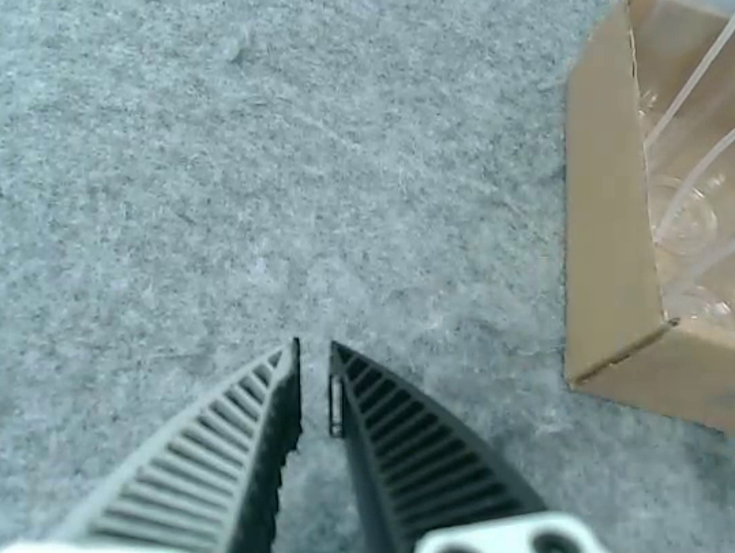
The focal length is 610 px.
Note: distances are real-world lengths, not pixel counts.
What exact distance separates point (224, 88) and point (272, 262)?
0.265 feet

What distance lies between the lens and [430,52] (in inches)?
11.14

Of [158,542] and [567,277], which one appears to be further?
[567,277]

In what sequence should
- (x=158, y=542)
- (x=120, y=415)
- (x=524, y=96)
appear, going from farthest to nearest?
1. (x=524, y=96)
2. (x=120, y=415)
3. (x=158, y=542)

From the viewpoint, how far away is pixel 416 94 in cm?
26.7

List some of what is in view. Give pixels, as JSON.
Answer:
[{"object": "box", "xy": [614, 209]}]

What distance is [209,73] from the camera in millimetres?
249

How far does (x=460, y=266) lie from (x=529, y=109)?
96mm

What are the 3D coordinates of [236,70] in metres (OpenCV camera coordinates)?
(-0.054, -0.084, 0.252)

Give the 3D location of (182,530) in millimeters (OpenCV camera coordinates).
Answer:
(-27, 37, 91)

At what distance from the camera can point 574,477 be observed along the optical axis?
19.8cm

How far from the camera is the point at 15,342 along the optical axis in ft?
0.61

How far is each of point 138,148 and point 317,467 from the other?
13.1cm

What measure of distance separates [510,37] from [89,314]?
0.23 meters

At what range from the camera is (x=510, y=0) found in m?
0.32

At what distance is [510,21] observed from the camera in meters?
0.31

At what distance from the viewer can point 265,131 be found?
240mm

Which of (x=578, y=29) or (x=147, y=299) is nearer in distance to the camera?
(x=147, y=299)
